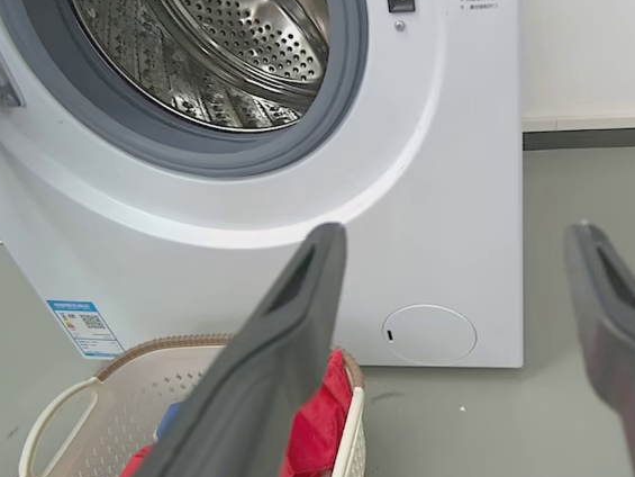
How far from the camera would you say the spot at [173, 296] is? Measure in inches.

28.7 in

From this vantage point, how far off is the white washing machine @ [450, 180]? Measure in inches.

20.4 in

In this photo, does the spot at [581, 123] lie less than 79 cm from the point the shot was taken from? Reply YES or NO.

NO

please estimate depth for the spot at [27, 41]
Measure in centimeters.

58.0 cm

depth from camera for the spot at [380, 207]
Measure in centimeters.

55.9 cm

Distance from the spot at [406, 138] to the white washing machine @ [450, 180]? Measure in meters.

0.058 m

